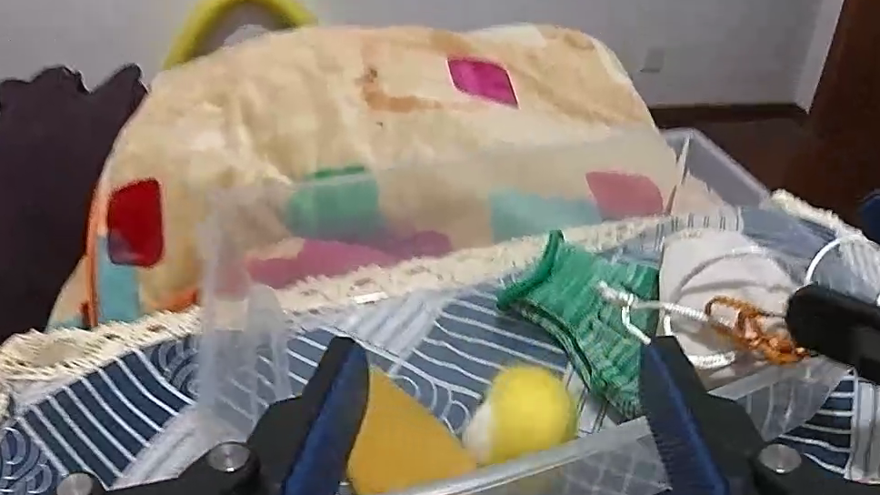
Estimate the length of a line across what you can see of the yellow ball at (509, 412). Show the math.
Physical span ≈ 3.8 cm
Opposite edges: (468, 424), (571, 395)
Span in pixels = √((571 - 468)² + (424 - 395)²) = 107 px
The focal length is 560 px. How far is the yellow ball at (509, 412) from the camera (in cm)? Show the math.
Distance from the camera = focal length × physical span / span in pixels = 560 × 3.8 / 107 = 19.9 cm
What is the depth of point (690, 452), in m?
0.083
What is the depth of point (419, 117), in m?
0.612
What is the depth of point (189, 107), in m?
0.567
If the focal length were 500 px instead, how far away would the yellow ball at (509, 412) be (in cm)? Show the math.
Distance from the camera = focal length × physical span / span in pixels = 500 × 3.8 / 107 = 17.8 cm
